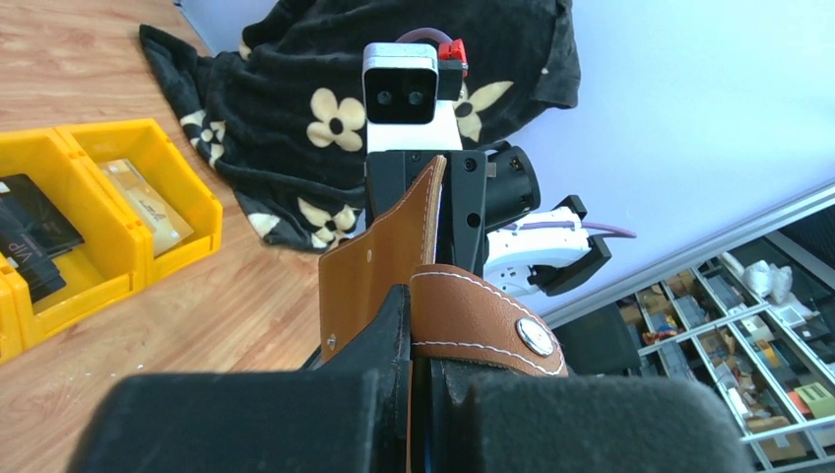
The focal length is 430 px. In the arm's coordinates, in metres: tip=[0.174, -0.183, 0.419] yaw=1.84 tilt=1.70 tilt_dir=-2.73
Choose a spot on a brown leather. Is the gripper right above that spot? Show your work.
Brown leather: pixel (372, 263)
Going straight down, the gripper lands: below the image
Offset right in the image ≈ -0.011 m
Offset up in the image ≈ 0.017 m
Image right, in the arm's axes = (cos(yaw), sin(yaw)) = (cos(1.84), sin(1.84)) = (-0.266, 0.964)
Image up, in the arm's axes = (-sin(yaw), cos(yaw)) = (-0.964, -0.266)
Move = offset right * image right + offset up * image up = -0.011 * (-0.266, 0.964) + 0.017 * (-0.964, -0.266) = (-0.013, -0.015) m
New position = tip + move = (0.174, -0.183) + (-0.013, -0.015) = (0.161, -0.198) m
Distance to move = sqrt((-0.013)^2 + (-0.015)^2) = 0.01985 m
Lined up (within 0.02 m)? 0.01985 < 0.02, so yes
